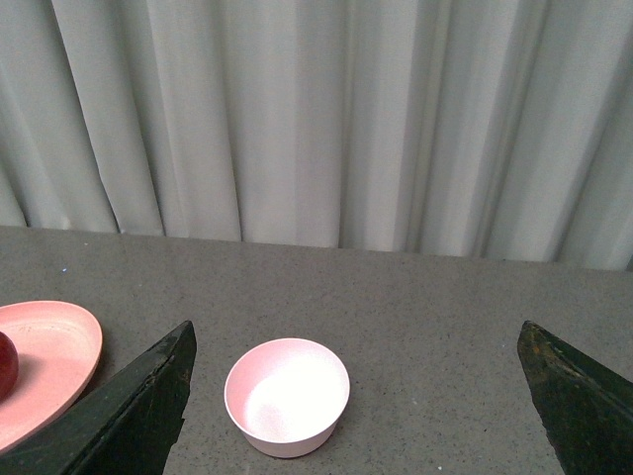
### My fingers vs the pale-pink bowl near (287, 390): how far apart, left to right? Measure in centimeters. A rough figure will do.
Left: 4 cm.

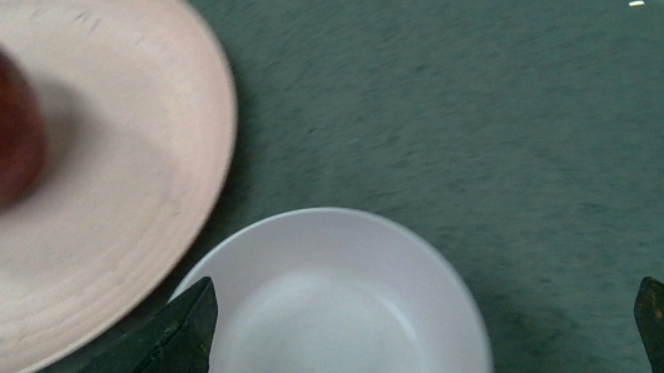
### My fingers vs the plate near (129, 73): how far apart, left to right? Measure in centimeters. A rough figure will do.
Left: 15 cm.

